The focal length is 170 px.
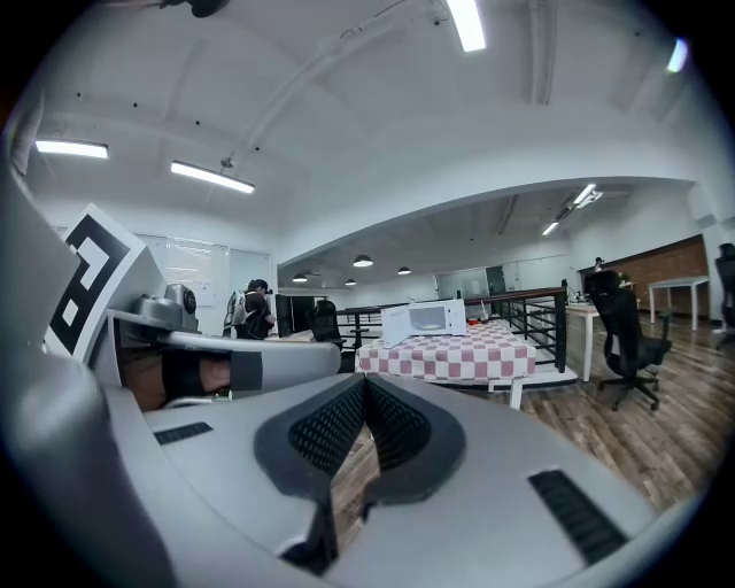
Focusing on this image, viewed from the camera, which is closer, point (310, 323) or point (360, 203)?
point (310, 323)

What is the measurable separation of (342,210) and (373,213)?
63.0cm

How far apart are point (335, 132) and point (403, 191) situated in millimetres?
1559

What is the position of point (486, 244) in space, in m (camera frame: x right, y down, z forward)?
(3.903, -1.606, 5.070)

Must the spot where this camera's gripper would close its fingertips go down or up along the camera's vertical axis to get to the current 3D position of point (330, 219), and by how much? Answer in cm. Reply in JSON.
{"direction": "up", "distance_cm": 129.4}

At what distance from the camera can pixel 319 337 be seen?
1741 millimetres

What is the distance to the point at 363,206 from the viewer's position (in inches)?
96.72

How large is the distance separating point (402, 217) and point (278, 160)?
2.462 metres

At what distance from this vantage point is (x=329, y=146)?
2416 mm

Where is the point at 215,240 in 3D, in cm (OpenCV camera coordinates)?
(-284.8, -94.8, 250.5)

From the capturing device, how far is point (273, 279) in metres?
3.494

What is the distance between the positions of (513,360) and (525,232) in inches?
241.65

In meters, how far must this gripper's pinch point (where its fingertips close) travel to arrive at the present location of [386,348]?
1.005

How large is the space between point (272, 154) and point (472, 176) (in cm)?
308.7

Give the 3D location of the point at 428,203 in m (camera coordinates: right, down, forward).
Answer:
(0.721, -1.076, 1.924)

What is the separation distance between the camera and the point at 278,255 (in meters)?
3.624

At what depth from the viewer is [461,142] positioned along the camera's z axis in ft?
5.508

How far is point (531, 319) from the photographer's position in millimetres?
2380

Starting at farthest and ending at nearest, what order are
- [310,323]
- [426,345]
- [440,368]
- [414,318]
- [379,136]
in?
[379,136], [310,323], [414,318], [426,345], [440,368]

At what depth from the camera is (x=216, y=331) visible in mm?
2407

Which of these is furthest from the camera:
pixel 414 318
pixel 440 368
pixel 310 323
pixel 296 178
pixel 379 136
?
pixel 296 178

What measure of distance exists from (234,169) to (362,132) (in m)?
2.326

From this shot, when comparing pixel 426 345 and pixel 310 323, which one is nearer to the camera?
pixel 426 345

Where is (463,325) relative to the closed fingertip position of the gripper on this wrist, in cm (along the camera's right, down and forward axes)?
(65.5, 18.0, 99.8)

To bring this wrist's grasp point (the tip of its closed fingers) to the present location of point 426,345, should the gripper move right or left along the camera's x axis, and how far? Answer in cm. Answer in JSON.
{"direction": "right", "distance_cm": 36.7}

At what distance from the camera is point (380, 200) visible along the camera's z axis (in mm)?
2299

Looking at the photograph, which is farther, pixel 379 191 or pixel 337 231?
pixel 337 231
